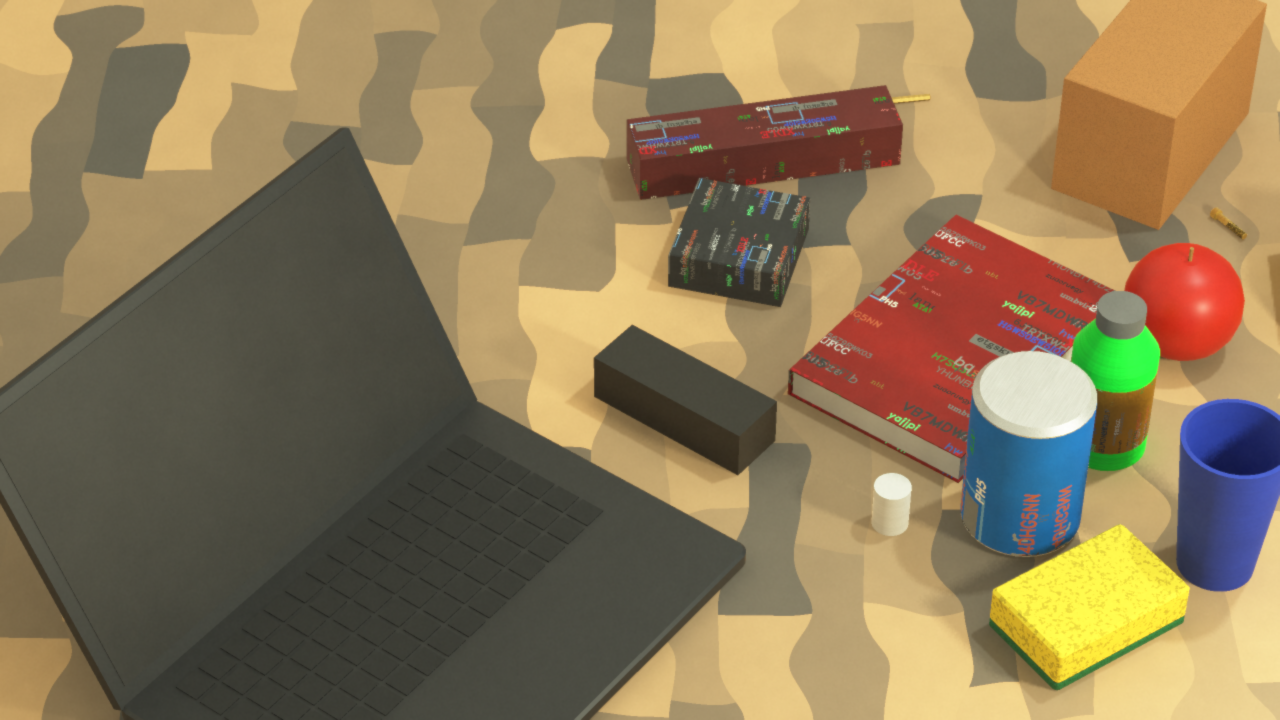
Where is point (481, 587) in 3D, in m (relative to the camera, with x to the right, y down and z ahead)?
(-0.095, 0.136, 1.929)

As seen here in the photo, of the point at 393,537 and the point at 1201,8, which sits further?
the point at 1201,8

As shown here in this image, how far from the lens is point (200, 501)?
189.7cm

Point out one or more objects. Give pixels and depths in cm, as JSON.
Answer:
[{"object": "bolt", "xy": [1227, 222], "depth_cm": 218.6}]

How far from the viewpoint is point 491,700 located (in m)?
1.866

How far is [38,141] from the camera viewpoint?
2255 mm

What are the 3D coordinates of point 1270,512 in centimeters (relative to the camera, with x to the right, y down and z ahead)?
(37.3, 9.0, 190.4)

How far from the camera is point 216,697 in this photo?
73.45 inches

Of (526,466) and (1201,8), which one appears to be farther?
(1201,8)

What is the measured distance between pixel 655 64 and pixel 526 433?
40.0cm

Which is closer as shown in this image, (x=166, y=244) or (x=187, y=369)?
(x=187, y=369)

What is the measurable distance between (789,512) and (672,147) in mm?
319

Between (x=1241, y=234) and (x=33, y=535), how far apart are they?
85.1 centimetres

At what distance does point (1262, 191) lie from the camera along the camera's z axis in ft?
7.279

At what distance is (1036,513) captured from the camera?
193.5 centimetres

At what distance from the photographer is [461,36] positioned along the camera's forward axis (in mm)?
2343

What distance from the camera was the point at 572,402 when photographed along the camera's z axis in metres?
2.064

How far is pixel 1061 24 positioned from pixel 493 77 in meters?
0.418
